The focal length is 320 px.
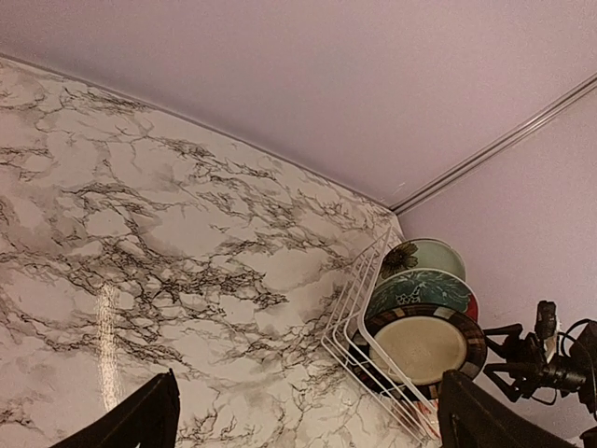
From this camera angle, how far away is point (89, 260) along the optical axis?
297mm

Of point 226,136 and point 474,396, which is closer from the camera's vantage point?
point 474,396

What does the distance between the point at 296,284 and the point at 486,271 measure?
60.4 cm

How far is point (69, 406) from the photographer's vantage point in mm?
210

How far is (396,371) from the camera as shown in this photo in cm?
41.0

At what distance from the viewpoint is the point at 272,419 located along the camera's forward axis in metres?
0.361

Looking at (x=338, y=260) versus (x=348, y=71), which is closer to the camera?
(x=348, y=71)

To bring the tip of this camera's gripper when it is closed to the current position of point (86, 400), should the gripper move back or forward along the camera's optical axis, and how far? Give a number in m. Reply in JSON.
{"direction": "forward", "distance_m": 0.132}

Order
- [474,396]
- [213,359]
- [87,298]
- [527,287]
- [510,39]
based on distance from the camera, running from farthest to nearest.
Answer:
[527,287] > [510,39] > [213,359] > [87,298] > [474,396]

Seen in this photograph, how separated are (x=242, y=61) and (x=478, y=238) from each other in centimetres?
78.1

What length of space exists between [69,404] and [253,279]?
12.05 inches

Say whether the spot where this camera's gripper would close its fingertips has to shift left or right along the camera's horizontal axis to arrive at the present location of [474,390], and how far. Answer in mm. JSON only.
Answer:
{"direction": "right", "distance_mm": 48}

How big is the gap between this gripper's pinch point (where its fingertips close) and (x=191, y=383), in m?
0.286

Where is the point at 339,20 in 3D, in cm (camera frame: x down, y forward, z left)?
(-34.1, 43.3, -5.6)

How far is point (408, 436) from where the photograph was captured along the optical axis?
0.522 metres

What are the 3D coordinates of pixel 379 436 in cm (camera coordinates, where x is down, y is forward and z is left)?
(36.9, 47.2, -13.4)

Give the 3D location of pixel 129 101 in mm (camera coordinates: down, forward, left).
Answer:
(-214, 438, 291)

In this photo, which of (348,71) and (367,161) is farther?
(367,161)

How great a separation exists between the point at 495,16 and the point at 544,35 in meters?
0.174

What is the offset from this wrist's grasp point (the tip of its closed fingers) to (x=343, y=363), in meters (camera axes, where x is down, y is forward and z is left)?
(0.173, 0.408, -0.066)

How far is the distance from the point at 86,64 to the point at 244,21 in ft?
0.883

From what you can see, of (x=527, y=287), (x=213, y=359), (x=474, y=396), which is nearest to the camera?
(x=474, y=396)

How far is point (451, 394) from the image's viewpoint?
0.083m

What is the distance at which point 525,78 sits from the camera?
59.3cm

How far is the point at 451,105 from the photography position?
0.654 metres

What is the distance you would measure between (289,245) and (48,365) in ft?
1.385

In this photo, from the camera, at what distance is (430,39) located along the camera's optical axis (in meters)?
0.485
